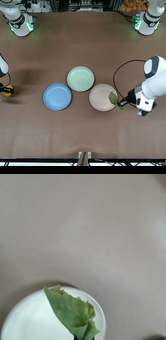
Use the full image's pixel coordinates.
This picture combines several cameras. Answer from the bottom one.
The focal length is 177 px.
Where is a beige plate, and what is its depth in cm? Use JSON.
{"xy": [30, 331], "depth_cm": 33.3}
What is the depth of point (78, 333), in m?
0.142
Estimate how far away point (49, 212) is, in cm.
29.4
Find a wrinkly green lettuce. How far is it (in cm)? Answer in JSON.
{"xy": [71, 310], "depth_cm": 14.6}
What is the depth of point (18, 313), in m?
0.305
